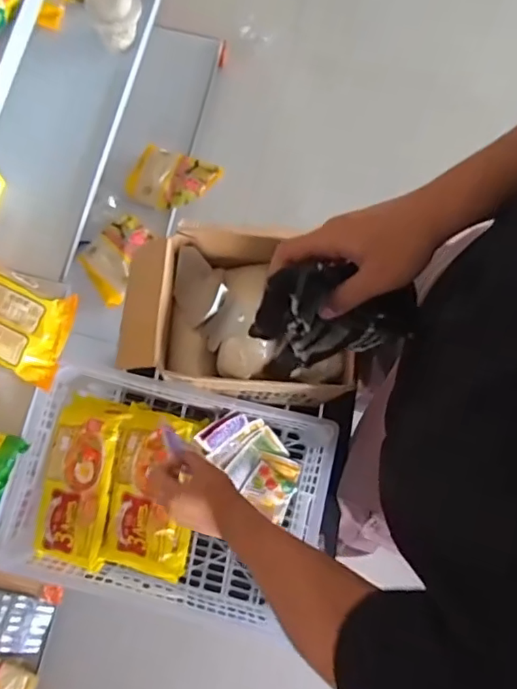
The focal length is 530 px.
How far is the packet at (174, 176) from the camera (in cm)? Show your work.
Edge pixels: (137, 160), (215, 183)
Physical span ≈ 19.6 cm
Span in pixels = √((215 - 137)² + (183 - 160)²) = 81 px
Distance = focal length × physical span / span in pixels = 530 × 19.6 / 81 = 128.2 cm
